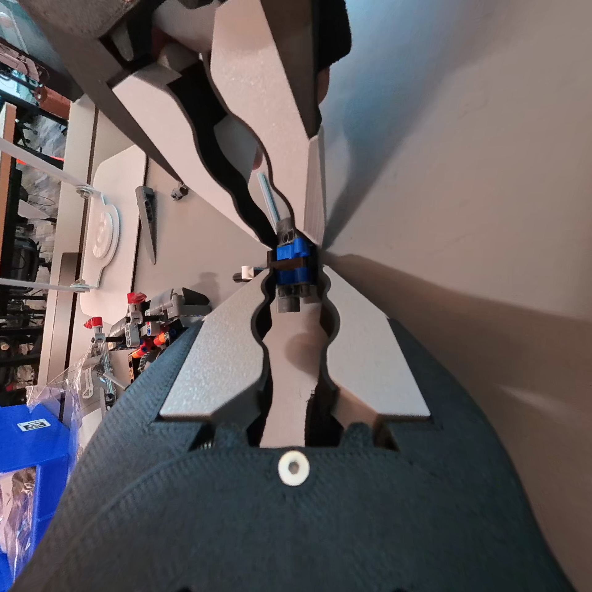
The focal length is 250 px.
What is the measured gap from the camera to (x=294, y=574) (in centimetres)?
3.7

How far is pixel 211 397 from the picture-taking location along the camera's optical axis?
6.7cm

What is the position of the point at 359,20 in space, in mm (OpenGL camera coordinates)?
(39, 167, -150)

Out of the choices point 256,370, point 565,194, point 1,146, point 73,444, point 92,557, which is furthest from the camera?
point 73,444

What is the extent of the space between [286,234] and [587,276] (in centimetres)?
13.0

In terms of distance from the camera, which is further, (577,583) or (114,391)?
(114,391)

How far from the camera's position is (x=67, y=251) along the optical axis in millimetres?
451

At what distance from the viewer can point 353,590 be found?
3.6cm

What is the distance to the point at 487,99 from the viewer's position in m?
0.112

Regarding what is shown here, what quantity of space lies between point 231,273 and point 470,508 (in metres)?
0.186

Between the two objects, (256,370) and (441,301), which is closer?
(256,370)

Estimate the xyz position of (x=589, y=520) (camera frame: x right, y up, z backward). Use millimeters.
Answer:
(103, -78, -87)

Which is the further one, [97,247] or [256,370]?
[97,247]

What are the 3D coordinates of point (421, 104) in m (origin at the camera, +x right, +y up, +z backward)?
(0.065, 0.098, -0.127)

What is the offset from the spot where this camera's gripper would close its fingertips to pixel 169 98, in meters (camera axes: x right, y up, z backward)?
(-0.048, 0.059, 0.058)

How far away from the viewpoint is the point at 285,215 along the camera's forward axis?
0.567 feet

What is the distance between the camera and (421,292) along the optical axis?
122 millimetres

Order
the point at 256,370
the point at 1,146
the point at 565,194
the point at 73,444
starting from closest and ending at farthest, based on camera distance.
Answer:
1. the point at 256,370
2. the point at 565,194
3. the point at 1,146
4. the point at 73,444

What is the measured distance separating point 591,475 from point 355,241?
0.130m

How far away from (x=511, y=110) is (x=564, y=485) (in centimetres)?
15.0

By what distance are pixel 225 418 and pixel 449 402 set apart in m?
0.059

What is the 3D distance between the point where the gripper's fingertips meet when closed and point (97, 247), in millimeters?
323

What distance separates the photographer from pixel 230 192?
12.1 centimetres

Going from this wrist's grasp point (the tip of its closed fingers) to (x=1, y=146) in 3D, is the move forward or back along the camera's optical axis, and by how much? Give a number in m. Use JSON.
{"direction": "forward", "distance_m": 0.110}

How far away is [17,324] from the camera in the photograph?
3.029 meters

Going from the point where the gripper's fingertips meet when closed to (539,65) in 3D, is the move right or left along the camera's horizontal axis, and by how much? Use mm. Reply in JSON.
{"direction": "right", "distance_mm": 100}

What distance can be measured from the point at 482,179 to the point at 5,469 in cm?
48.9
